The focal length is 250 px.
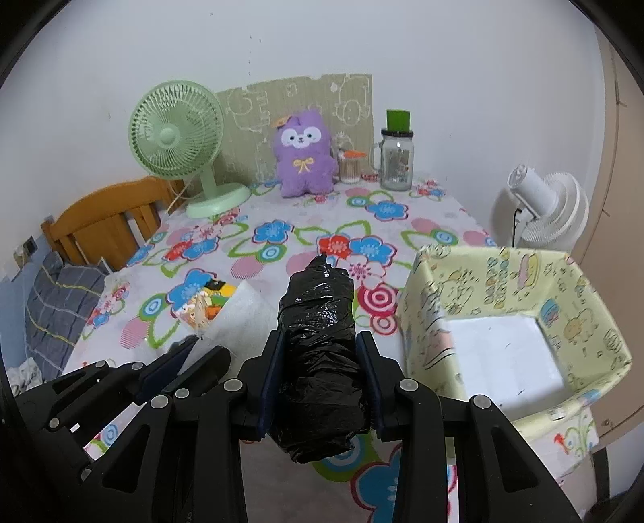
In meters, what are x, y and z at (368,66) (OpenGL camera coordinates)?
(0.120, 0.517, -0.440)

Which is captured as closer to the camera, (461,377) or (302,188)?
(461,377)

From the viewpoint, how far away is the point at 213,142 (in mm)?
400

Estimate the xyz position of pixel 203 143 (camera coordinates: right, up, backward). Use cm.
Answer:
(-22.3, 25.4, -38.8)

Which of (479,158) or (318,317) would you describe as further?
(479,158)

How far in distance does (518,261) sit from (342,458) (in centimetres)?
23.3

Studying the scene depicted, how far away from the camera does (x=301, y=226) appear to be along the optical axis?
0.429 m

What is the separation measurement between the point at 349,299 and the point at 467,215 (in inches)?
16.93

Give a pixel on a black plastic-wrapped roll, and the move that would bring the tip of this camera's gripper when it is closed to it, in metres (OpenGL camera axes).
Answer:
[318,342], offset (-0.002, 0.007, 0.021)

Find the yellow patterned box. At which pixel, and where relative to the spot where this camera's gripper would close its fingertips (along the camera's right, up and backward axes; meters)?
(435, 290), offset (0.075, 0.027, -0.022)

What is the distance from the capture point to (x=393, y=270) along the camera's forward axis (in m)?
0.320

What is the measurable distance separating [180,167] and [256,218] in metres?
0.197

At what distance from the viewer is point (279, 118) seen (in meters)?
0.537

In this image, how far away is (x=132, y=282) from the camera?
0.353 meters

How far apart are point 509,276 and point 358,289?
17.7 centimetres

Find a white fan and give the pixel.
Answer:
(552, 213)

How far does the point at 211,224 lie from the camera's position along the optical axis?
48.0 centimetres

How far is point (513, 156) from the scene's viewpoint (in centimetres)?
54.8

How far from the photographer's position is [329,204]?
0.490 m

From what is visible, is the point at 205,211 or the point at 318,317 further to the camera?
the point at 205,211
